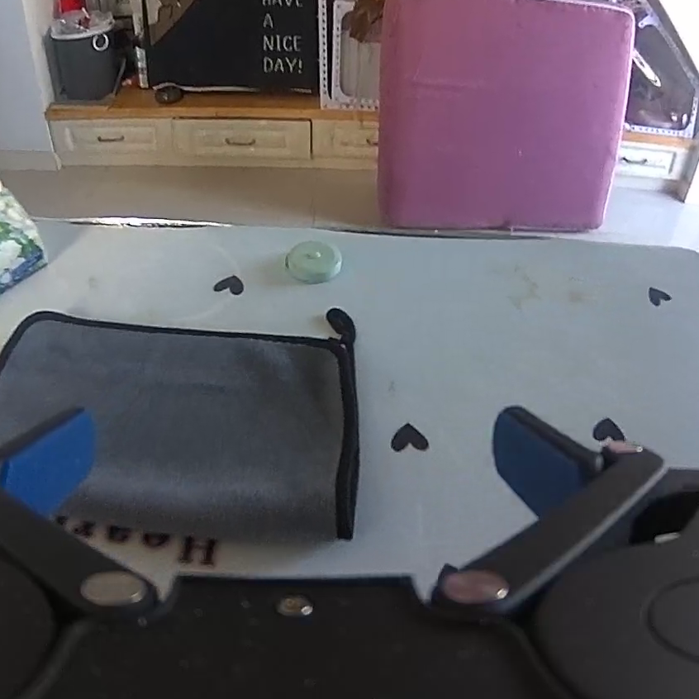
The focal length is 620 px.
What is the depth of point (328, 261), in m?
0.580
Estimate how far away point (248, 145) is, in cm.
211.6
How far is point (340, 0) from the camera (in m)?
1.780
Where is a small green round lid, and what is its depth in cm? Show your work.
Position in the image: (311, 263)
Opposite edges: (286, 261), (341, 261)
Span in the image = 341 − 286 = 55 px
Real span ≈ 5.2 cm
Distance = focal length × real span / span in the image = 620 × 5.2 / 55 = 58.6 cm
